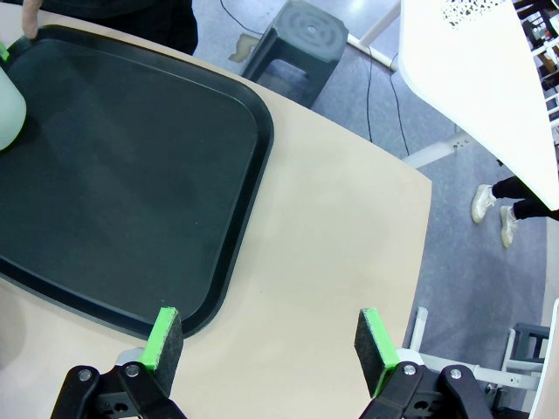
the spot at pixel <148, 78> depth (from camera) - 0.291 metres
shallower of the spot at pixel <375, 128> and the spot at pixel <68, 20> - the spot at pixel <68, 20>
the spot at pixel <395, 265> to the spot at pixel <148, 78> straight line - 0.351 metres
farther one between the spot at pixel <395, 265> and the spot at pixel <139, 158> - the spot at pixel <395, 265>
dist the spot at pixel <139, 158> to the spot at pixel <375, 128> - 1.369 metres
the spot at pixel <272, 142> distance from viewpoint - 0.314 metres
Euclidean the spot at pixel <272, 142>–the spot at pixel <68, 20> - 0.306 metres
